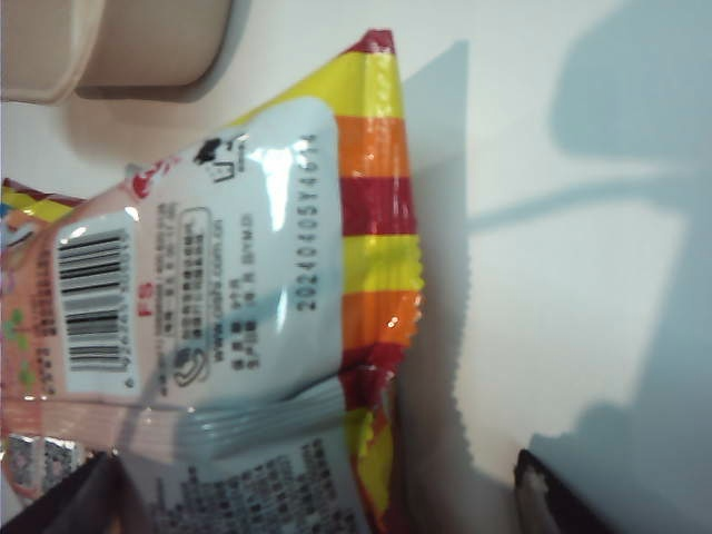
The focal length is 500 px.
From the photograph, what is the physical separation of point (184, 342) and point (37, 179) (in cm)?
32.1

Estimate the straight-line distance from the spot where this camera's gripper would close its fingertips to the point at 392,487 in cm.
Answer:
2.3

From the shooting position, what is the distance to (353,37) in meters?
0.14

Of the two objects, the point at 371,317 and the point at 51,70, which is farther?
the point at 51,70

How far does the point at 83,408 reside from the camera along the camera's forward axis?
0.11m

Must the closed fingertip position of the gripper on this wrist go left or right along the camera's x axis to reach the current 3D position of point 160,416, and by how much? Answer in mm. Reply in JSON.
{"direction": "left", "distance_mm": 29}

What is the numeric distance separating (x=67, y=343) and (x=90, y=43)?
85 mm

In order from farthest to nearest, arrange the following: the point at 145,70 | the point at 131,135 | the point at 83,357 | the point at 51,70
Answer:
1. the point at 51,70
2. the point at 131,135
3. the point at 145,70
4. the point at 83,357

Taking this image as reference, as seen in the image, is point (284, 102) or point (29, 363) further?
point (29, 363)

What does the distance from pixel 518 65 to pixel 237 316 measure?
3.06 inches

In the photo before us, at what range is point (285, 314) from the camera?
0.298ft

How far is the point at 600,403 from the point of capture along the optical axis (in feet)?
0.32

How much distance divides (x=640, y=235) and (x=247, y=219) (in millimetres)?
71

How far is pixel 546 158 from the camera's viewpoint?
0.341 ft

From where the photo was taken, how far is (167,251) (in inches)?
3.79

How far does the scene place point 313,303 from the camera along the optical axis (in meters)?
0.09

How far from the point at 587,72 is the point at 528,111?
0.042 ft

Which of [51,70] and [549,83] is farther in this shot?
[51,70]

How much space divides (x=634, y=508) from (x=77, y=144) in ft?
1.02

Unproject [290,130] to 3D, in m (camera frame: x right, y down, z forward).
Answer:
(-0.013, -0.024, 0.091)

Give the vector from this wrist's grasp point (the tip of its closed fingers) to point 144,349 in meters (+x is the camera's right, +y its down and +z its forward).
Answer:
(-0.033, -0.021, 0.002)

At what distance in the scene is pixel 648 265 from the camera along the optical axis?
0.09 m

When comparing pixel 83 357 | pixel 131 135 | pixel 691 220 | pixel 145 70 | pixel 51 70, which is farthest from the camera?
pixel 51 70

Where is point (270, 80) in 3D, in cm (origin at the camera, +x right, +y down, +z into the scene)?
(-3.0, -6.0, 16.6)

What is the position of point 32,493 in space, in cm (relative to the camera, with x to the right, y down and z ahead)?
(-7.9, 5.5, 12.1)

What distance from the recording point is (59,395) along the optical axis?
0.11 m
